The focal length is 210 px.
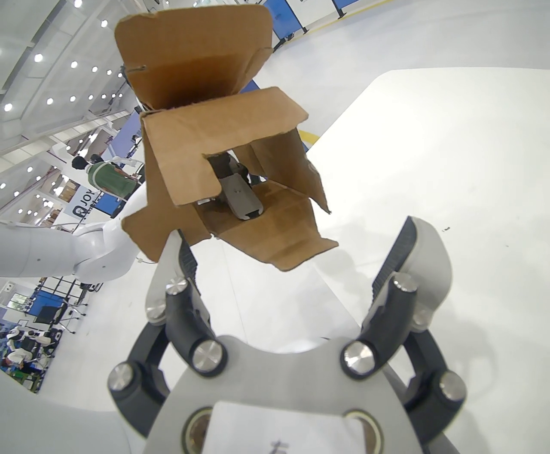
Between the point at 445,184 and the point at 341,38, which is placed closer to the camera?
the point at 445,184

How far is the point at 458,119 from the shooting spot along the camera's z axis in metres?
0.418

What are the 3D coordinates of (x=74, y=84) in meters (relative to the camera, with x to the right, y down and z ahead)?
(-5.088, -3.196, 4.503)

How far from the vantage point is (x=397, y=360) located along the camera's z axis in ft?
0.918

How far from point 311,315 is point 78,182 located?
18.980ft

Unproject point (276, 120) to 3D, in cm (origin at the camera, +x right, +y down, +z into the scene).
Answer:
(-0.3, -5.6, 12.1)

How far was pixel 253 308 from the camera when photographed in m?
1.370

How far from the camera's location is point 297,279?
1301 mm

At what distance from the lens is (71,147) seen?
15.430 ft

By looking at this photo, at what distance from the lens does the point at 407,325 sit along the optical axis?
6.3 cm

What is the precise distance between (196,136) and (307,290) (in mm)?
1221

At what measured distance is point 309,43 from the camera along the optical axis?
12.825ft

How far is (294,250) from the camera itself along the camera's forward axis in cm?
13.4

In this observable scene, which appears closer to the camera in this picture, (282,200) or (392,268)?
(392,268)

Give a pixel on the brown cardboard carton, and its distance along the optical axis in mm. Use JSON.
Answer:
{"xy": [223, 142], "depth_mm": 109}

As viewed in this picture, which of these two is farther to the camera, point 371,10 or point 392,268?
point 371,10

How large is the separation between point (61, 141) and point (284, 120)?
23.054 ft

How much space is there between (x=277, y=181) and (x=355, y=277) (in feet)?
0.894
